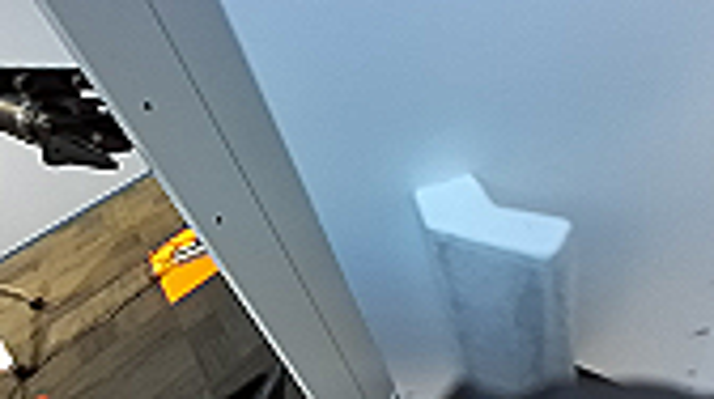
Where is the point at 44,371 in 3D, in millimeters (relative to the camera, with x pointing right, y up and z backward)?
(-1430, -805, -1728)

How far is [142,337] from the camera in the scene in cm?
170.1

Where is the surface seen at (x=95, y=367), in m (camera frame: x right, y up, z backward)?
(-1.130, -0.746, -1.646)

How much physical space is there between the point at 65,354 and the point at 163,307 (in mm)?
506

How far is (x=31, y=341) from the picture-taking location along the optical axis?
1933 millimetres

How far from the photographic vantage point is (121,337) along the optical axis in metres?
1.746

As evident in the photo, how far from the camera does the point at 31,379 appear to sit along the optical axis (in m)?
1.706

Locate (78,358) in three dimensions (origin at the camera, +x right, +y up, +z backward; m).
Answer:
(-1.263, -0.740, -1.721)

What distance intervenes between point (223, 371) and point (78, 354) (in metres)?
0.870

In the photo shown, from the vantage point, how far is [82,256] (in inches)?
98.54

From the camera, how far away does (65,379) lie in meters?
1.643

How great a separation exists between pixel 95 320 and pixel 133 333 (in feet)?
1.134

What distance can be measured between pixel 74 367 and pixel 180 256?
26.73 inches

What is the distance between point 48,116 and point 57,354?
197.3cm

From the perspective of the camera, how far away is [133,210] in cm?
282.4

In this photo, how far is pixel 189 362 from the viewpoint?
1.501 m

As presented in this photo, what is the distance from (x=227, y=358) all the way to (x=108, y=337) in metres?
0.756

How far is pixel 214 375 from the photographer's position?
1.410 meters
